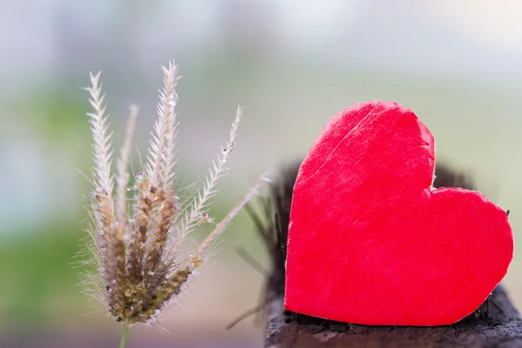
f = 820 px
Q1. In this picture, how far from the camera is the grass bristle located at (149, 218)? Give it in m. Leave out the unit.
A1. 0.155

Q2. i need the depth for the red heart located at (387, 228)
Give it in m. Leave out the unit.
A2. 0.162

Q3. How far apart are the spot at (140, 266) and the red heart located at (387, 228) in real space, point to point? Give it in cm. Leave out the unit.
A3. 4.9

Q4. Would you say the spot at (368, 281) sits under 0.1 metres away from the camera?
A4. nope

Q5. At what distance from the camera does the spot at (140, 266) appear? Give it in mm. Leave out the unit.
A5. 155

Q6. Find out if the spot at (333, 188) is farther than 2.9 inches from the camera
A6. yep

